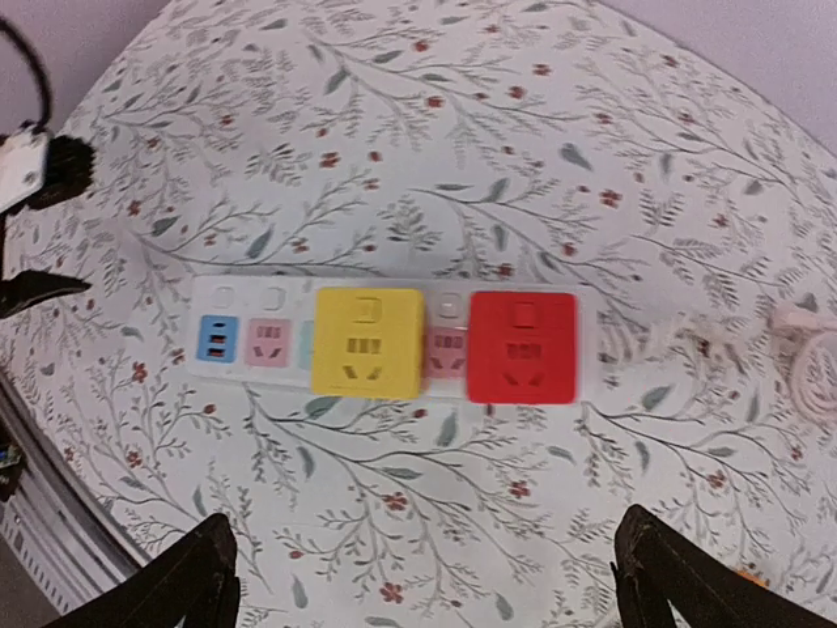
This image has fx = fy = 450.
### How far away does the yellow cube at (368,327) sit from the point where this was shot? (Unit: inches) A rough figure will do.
I'd estimate 9 in.

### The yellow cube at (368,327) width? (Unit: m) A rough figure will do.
That'd be about 0.06 m.

